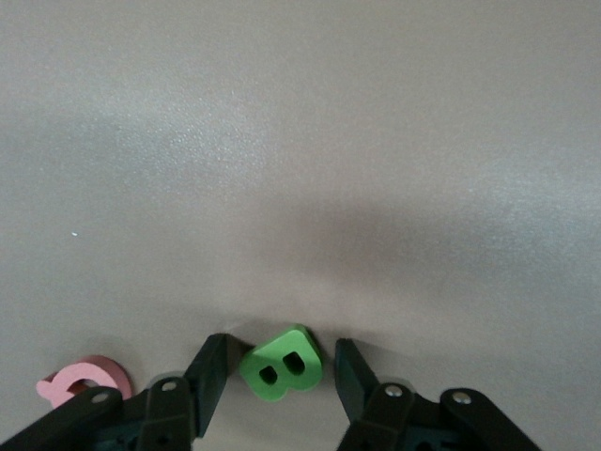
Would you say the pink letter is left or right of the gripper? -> Left.
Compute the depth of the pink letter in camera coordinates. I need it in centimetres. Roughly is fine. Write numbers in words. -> Sixteen centimetres.
